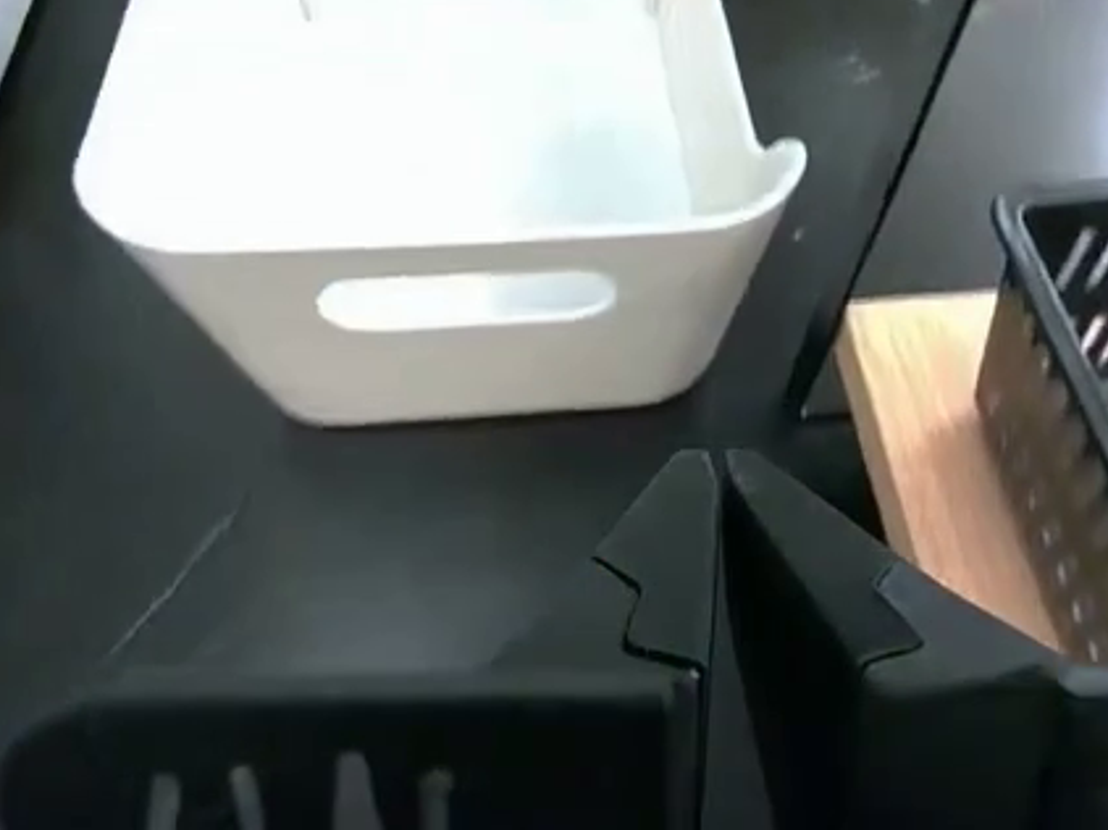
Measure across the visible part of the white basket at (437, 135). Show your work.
True span: about 14.6 cm
Opposite edges: (80, 154), (804, 154)
Span in the image = 804 - 80 = 724 px
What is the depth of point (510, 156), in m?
0.288
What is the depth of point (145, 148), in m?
0.191
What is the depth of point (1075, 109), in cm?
32.2
